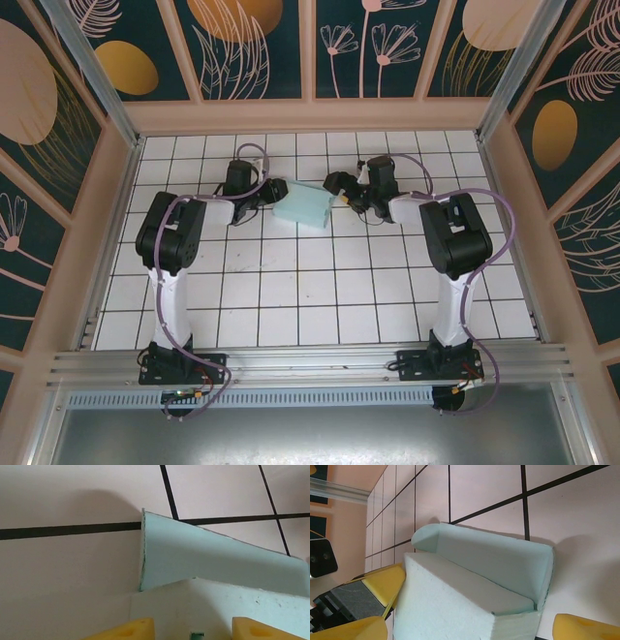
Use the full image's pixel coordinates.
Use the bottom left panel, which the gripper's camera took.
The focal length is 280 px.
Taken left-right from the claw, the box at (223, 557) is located 20 mm to the right.
